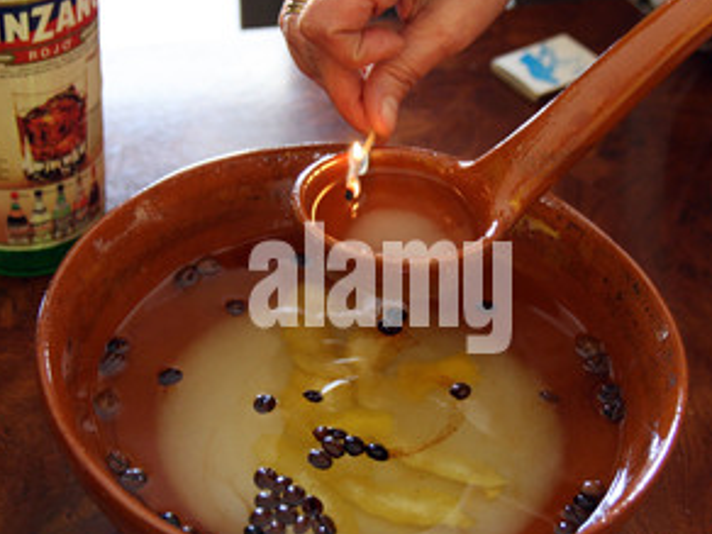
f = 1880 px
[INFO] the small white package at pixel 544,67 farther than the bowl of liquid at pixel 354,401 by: 0.247 meters.
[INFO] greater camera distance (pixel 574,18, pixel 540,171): Pixel 574,18.
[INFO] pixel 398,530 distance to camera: 0.711 meters.
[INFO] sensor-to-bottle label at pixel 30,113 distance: 0.790 meters.
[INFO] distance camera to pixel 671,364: 0.728 meters.
